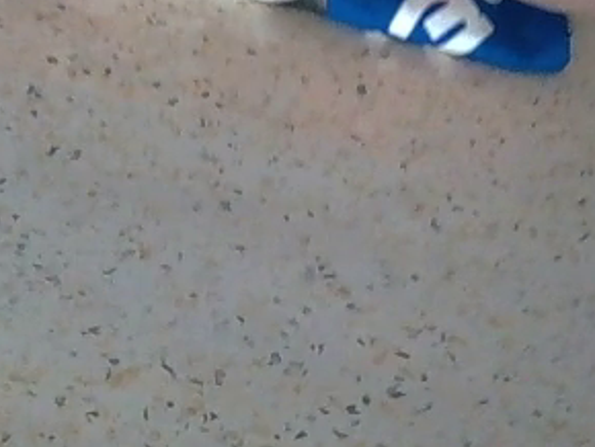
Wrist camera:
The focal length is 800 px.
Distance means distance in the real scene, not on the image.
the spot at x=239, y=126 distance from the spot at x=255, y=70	1.1 inches
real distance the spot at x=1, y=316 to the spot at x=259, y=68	4.8 inches
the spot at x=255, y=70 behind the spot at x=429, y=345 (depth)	2.2 inches
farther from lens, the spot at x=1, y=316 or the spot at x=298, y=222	the spot at x=298, y=222
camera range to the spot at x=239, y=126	9.6 inches
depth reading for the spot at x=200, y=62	10.2 inches
